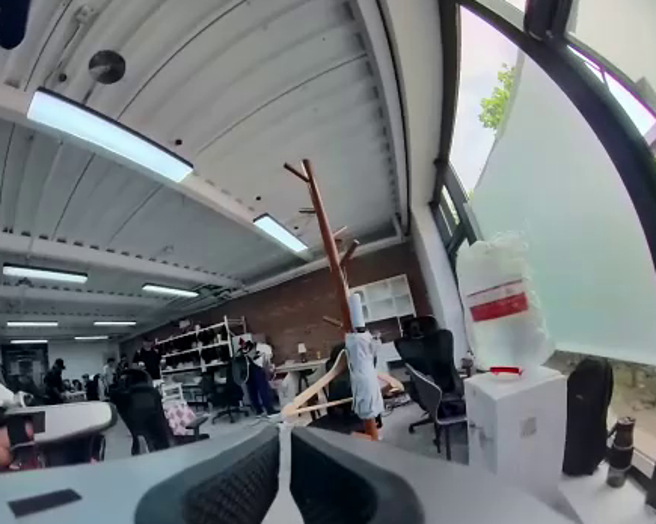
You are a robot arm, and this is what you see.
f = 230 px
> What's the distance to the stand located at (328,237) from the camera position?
2.4 ft.
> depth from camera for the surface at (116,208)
6.4 ft.
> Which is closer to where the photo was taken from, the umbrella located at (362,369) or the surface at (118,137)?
The umbrella located at (362,369).
